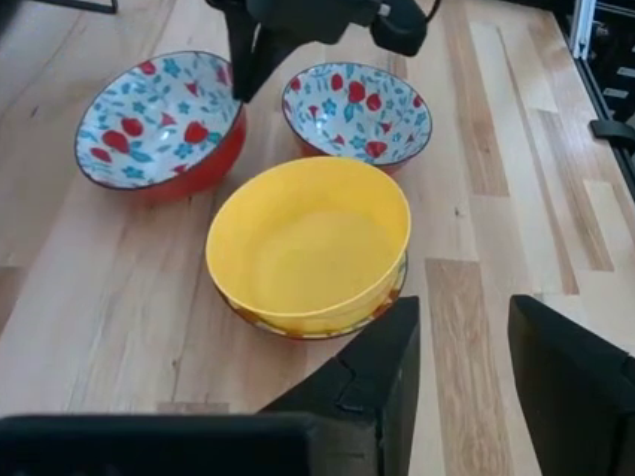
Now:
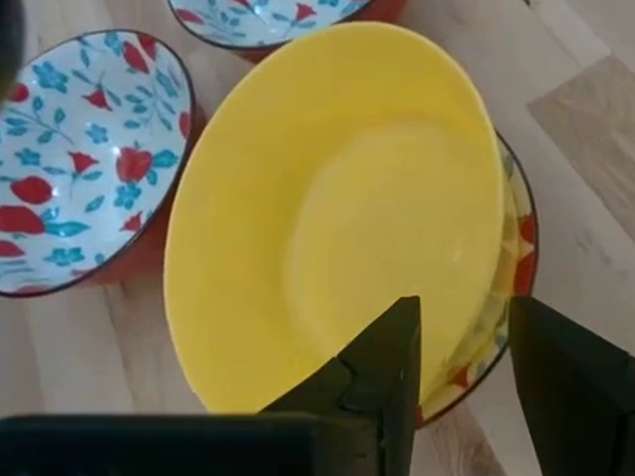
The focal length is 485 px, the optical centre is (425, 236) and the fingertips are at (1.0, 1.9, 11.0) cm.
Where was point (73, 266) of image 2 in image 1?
[134, 180]
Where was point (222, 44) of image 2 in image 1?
[293, 128]
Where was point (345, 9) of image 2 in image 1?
[360, 154]
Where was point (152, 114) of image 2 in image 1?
[219, 108]
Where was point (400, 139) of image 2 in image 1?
[359, 228]
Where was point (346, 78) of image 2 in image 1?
[352, 191]
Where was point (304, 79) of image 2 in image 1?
[334, 179]
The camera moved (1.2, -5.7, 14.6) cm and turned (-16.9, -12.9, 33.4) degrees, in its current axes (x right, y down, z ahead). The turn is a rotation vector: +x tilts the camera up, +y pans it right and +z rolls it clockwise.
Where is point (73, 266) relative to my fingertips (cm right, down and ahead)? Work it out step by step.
In image 1: (134, 180)
Lens distortion: small
Without the rotation = (134, 180) rotated by (16.9, 12.9, -33.4) degrees = (233, 181)
Parallax in x = 233 - 73 = 160 px
Pixels from centre = 233 - 425 = -192 px
Depth = (focal length * move right - pixels from centre * move ahead) / parallax = (485 * 1.2 - (-192) * 14.6) / 160 = (582 - (-2803.2)) / 160 = 3385.2 / 160 = 21.2 cm
Right of the camera: about -15.6 cm
Down from the camera: about 1.3 cm
Offset = (right, down, depth) - fingertips = (-15.6, 1.3, 21.2) - (1.0, 1.9, 11.0) = (-16.6, -0.6, 10.2) cm
Between the fingers? no
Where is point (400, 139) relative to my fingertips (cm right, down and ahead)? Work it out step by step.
In image 1: (359, 228)
Lens distortion: small
Without the rotation = (359, 228) rotated by (16.9, 12.9, -33.4) degrees = (428, 96)
Parallax in y = 96 - 139 = -43 px
Pixels from centre = 96 - 236 = -140 px
Depth = (focal length * move down - pixels from centre * move ahead) / parallax = (485 * (-5.7) - (-140) * 14.6) / (-43) = (-2764.5 - (-2044)) / (-43) = -720.5 / (-43) = 16.8 cm
Right of the camera = (x - centre x) * depth / focal length = (400 - 425) * 16.8 / 485 = -0.9 cm
Down from the camera = (y - centre y) * depth / focal length = (139 - 236) * 16.8 / 485 = -3.4 cm
Offset = (right, down, depth) - fingertips = (-0.9, -3.4, 16.8) - (1.0, 1.9, 11.0) = (-1.9, -5.3, 5.8) cm
Between the fingers? no
